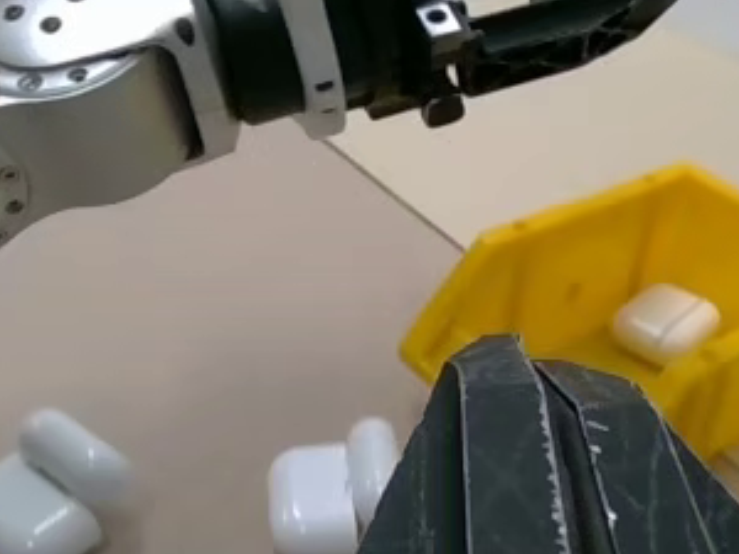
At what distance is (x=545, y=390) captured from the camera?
7.7cm

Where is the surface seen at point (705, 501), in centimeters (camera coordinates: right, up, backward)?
(2.4, -1.6, -6.7)

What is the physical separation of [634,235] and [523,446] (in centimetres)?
39.6

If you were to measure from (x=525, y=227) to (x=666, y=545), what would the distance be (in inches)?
13.65

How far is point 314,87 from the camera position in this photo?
28.6 centimetres

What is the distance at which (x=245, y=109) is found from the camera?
0.951 ft

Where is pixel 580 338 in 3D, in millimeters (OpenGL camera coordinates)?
(99, -29, -451)

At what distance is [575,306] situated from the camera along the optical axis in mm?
440

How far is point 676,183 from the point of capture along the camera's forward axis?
1.475ft

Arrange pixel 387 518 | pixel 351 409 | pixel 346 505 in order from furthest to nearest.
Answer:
pixel 351 409, pixel 346 505, pixel 387 518

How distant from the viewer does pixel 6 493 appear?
353 millimetres

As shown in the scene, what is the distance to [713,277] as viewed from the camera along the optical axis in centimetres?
45.6

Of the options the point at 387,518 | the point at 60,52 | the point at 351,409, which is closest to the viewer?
the point at 387,518

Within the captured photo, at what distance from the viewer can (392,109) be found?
31.2cm

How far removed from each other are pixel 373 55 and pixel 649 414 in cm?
22.8

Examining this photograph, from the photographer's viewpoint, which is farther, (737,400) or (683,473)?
(737,400)

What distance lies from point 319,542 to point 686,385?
5.56 inches

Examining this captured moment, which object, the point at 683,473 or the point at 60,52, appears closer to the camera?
the point at 683,473

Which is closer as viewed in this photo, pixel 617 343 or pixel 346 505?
pixel 346 505

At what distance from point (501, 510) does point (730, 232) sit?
41.5 centimetres

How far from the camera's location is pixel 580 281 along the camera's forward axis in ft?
1.42

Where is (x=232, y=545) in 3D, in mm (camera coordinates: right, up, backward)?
(-49, -98, -358)
